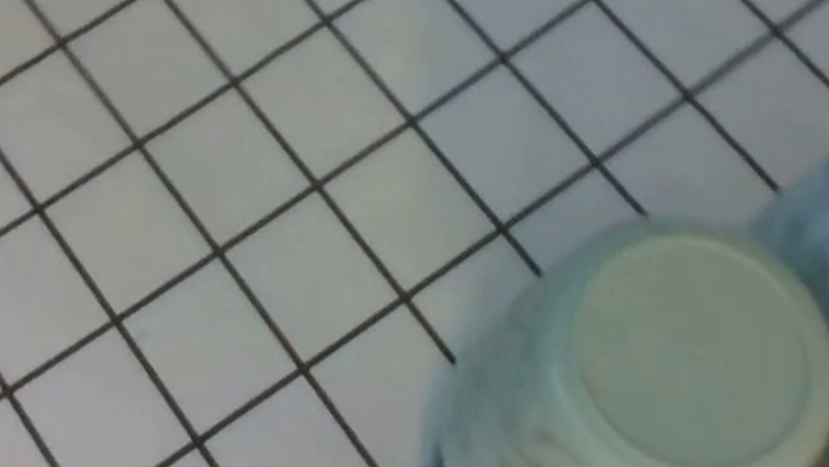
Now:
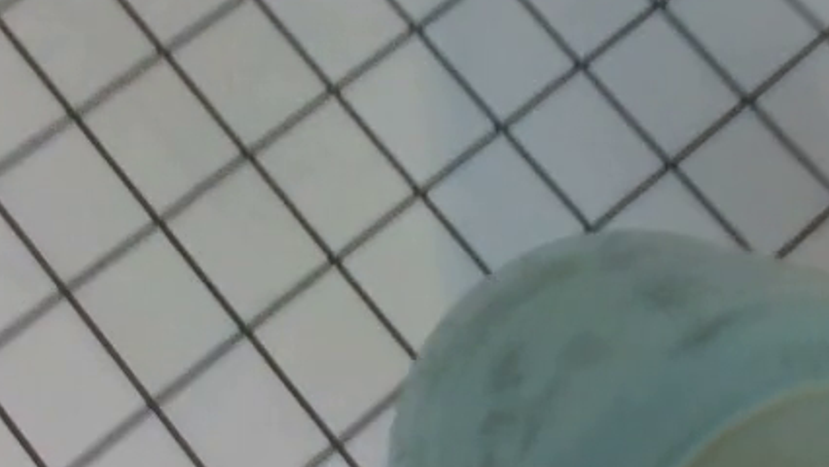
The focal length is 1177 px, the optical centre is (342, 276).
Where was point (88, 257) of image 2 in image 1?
[162, 111]
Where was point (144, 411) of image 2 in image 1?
[210, 257]
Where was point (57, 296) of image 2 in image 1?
[130, 148]
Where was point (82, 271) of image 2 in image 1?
[156, 124]
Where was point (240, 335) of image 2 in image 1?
[310, 192]
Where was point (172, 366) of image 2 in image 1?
[240, 220]
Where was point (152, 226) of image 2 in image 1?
[227, 83]
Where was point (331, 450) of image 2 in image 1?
[399, 309]
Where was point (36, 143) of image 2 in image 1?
out of view
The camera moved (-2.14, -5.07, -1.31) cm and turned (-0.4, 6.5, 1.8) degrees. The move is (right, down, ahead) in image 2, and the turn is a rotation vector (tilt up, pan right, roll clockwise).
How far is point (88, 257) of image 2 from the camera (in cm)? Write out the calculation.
In image 1: (162, 111)
Lens distortion: small
Corrected for the turn = (162, 111) rotated by (0.4, -6.5, -1.8) degrees = (17, 106)
Disparity in y = 106 - 257 = -151 px
Pixels from centre = 106 - 276 = -170 px
Depth = (focal length * move down - pixels from centre * move ahead) / disparity = (1177 * (-5.07) - (-170) * (-1.31)) / (-151) = (-5967.39 - 222.7) / (-151) = -6190.09 / (-151) = 41.0 cm
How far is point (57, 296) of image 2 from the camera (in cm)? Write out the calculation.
In image 1: (130, 148)
Lens distortion: small
Corrected for the turn = (130, 148) rotated by (0.4, -6.5, -1.8) degrees = (-16, 145)
Disparity in y = 145 - 296 = -151 px
Pixels from centre = 145 - 276 = -131 px
Depth = (focal length * move down - pixels from centre * move ahead) / disparity = (1177 * (-5.07) - (-131) * (-1.31)) / (-151) = (-5967.39 - 171.61) / (-151) = -6139 / (-151) = 40.7 cm
